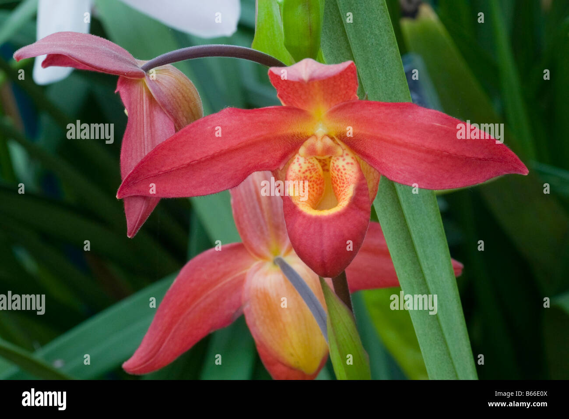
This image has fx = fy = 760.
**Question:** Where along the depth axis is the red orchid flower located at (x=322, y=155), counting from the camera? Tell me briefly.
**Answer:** About 0.174 m from the camera.

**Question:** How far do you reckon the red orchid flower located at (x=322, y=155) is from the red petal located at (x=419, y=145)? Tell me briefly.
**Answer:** 0.023 m

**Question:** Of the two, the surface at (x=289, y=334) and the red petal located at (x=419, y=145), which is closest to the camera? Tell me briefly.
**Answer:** the red petal located at (x=419, y=145)

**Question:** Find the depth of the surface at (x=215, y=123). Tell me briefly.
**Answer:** Roughly 0.164 m from the viewpoint.

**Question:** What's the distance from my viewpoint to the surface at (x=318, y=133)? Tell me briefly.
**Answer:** The depth is 0.174 m.

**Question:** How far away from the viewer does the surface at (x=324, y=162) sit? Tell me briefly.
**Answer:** 0.178 m from the camera.

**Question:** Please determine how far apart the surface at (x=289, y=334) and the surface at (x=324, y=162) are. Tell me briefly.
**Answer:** Best guess: 0.053 m.

